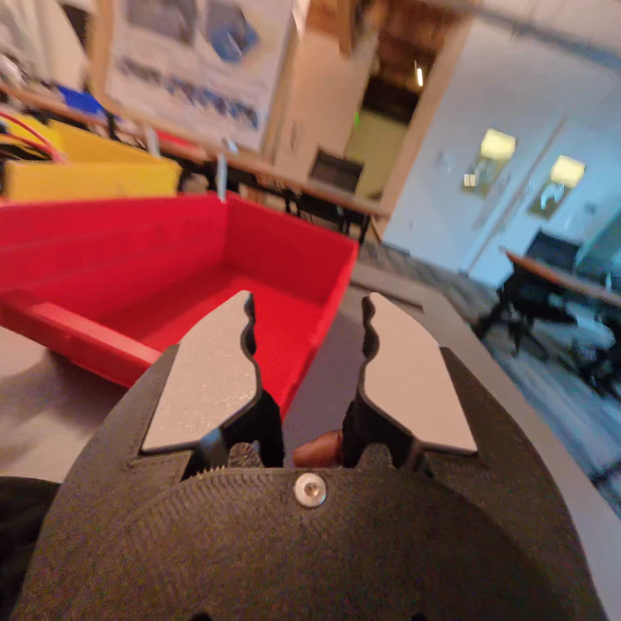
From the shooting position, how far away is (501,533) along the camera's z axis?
0.045 meters

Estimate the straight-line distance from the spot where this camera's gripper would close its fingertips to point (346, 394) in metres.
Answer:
0.152

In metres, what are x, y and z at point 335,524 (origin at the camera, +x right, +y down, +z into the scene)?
(0.004, 0.037, 0.045)

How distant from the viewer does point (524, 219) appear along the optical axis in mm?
4189

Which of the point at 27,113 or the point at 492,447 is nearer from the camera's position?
the point at 492,447

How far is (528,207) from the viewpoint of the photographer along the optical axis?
4.106 m

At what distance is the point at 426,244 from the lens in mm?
4563

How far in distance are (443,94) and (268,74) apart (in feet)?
15.117

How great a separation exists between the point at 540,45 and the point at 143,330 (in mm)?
5446

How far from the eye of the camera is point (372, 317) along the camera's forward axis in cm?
10.7

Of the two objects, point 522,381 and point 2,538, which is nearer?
point 2,538

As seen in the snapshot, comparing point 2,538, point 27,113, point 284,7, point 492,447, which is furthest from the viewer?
point 27,113

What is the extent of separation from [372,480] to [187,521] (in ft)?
0.113

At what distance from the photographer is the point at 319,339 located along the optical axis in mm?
152

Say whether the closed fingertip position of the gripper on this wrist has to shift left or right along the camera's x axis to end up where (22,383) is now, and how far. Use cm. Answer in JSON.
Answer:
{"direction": "left", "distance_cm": 19.3}

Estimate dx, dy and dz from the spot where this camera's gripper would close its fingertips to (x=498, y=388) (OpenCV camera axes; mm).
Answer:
(262, 117, 218)

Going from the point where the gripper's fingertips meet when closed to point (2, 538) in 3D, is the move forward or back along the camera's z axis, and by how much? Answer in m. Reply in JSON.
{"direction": "back", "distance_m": 0.040}

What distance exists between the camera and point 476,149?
386.8cm

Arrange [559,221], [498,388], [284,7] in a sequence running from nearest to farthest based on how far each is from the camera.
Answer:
[498,388], [284,7], [559,221]

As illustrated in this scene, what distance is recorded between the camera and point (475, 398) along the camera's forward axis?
7.3 centimetres

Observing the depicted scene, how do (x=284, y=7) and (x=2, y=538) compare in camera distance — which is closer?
(x=2, y=538)

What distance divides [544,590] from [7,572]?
0.169 meters

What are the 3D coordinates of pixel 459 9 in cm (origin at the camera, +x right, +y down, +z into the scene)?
(178.0, -358.9, 310.7)

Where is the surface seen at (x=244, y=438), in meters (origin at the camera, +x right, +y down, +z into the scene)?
(-0.018, 0.035, 0.071)

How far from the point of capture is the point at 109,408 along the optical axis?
0.178 meters

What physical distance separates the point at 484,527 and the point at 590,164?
5.868 m

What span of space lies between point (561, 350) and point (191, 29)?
378.1 centimetres
